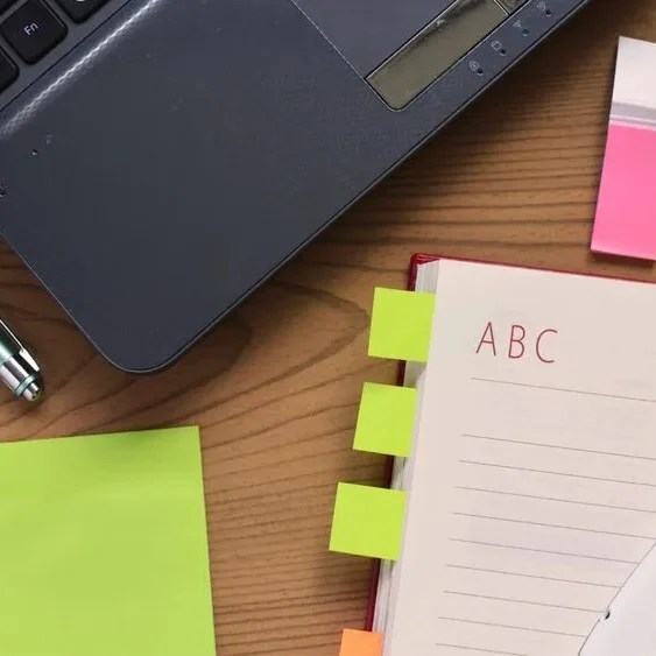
Query: Report the point-to-point distance between the red notebook cover located at (389, 463) and the green sticky note located at (368, 521). Report lengths in cm.
Result: 2 cm.
